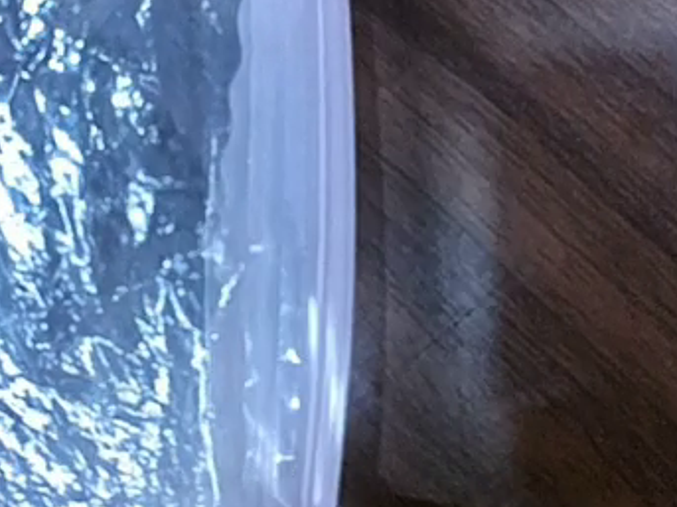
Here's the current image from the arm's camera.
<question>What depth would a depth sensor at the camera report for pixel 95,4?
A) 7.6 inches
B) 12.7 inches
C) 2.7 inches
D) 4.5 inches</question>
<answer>D) 4.5 inches</answer>
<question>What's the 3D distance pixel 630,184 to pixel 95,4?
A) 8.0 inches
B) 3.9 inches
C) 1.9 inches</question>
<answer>B) 3.9 inches</answer>
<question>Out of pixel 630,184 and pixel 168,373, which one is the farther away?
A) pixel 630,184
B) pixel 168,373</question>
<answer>B) pixel 168,373</answer>
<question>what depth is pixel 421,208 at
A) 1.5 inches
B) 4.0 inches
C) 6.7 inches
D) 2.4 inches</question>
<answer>B) 4.0 inches</answer>
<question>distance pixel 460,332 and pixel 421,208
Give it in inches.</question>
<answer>0.8 inches</answer>
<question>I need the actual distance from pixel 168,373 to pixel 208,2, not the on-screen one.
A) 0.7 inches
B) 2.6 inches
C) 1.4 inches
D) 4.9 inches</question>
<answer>B) 2.6 inches</answer>
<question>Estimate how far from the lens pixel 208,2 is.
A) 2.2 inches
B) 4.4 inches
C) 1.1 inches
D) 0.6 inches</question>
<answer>B) 4.4 inches</answer>
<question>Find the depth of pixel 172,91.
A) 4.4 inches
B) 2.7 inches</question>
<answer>A) 4.4 inches</answer>
